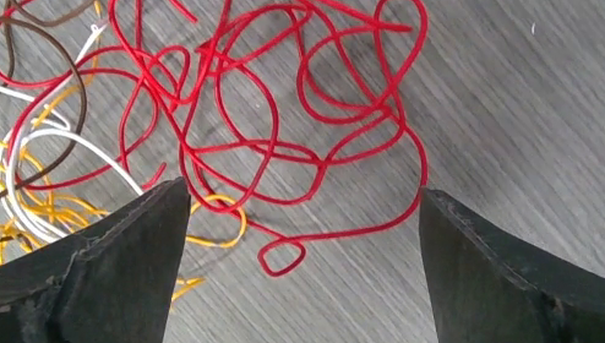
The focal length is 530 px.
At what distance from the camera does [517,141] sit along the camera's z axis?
0.18 m

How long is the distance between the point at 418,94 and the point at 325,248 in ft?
0.23

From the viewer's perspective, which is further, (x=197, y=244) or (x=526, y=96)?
(x=197, y=244)

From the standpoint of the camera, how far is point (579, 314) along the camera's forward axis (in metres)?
0.06

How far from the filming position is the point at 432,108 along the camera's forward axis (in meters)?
0.19

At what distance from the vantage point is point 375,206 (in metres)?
0.20

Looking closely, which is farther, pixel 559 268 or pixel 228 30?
pixel 228 30

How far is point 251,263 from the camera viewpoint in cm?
22.4

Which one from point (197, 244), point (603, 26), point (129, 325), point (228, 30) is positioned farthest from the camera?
point (197, 244)

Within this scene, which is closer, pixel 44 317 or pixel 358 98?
pixel 44 317

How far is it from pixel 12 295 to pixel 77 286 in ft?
0.03

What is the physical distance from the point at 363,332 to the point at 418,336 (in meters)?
0.02

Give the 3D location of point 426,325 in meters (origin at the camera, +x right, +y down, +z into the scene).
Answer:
(0.049, 0.060, 0.212)

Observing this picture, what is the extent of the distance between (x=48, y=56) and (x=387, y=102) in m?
0.14

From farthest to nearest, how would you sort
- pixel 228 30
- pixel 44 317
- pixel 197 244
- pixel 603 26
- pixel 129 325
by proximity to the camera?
pixel 197 244 → pixel 228 30 → pixel 603 26 → pixel 129 325 → pixel 44 317

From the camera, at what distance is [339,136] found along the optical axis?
0.20 metres

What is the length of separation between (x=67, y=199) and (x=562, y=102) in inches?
8.04

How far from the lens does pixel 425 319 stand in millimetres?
211

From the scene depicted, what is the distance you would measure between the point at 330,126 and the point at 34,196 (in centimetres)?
13.9

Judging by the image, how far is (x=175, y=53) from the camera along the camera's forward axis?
206 mm

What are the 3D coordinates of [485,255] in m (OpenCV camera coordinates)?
(0.032, 0.015, 0.094)

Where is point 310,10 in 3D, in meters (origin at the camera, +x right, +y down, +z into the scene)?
(0.003, -0.058, 0.188)

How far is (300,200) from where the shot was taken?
0.21m
